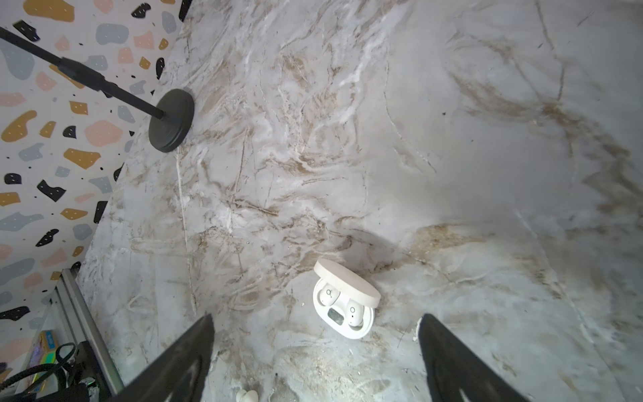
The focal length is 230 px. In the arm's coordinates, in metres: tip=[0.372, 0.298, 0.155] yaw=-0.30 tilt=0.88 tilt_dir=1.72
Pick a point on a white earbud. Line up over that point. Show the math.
White earbud: at (329, 293)
Going straight down, the gripper lands at: (367, 303)
Offset right in the image ~ -0.040 m
Offset up in the image ~ 0.004 m
Image right, in the arm's axes = (cos(yaw), sin(yaw)) = (cos(-0.30), sin(-0.30)) = (0.955, -0.296)
Image up, in the arm's axes = (-sin(yaw), cos(yaw)) = (0.296, 0.955)
Move = offset right * image right + offset up * image up = -0.040 * (0.955, -0.296) + 0.004 * (0.296, 0.955) = (-0.037, 0.016) m
Target = tip + move = (0.372, 0.298) + (-0.037, 0.016) = (0.335, 0.314) m
Length of the move = sqrt((-0.037)**2 + 0.016**2) = 0.040 m
Lined up before the move (within 0.02 m)? 0.040 >= 0.02, so no
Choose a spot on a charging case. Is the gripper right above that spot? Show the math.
Charging case: at (356, 289)
Going straight down, the gripper lands at: (367, 303)
Offset right in the image ~ -0.007 m
Offset up in the image ~ 0.009 m
Image right, in the arm's axes = (cos(yaw), sin(yaw)) = (cos(-0.30), sin(-0.30)) = (0.955, -0.296)
Image up, in the arm's axes = (-sin(yaw), cos(yaw)) = (0.296, 0.955)
Move = offset right * image right + offset up * image up = -0.007 * (0.955, -0.296) + 0.009 * (0.296, 0.955) = (-0.004, 0.011) m
Target = tip + move = (0.372, 0.298) + (-0.004, 0.011) = (0.368, 0.309) m
Length of the move = sqrt((-0.004)**2 + 0.011**2) = 0.012 m
Lined up (within 0.02 m)? 0.012 < 0.02, so yes
